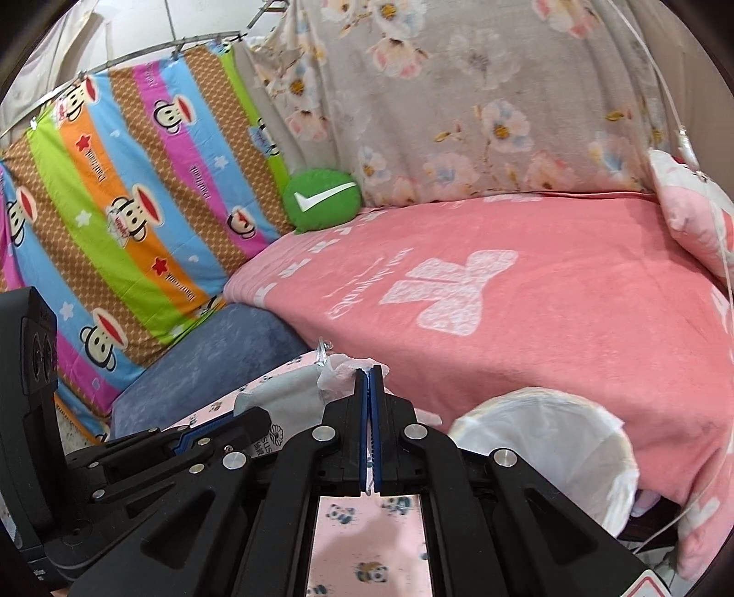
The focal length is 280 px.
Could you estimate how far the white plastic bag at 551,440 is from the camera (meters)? That's 0.318 m.
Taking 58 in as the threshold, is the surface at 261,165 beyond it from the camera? No
